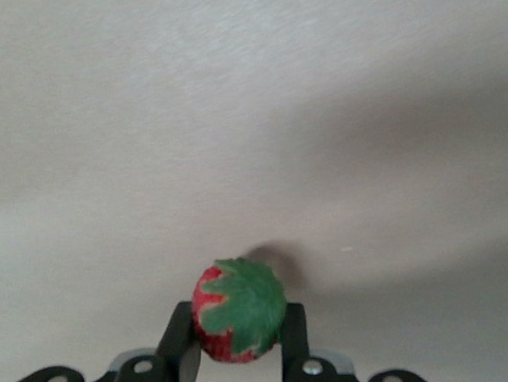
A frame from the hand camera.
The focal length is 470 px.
> Could you tell me the width of the strawberry?
The width across the strawberry works out to 27 millimeters.
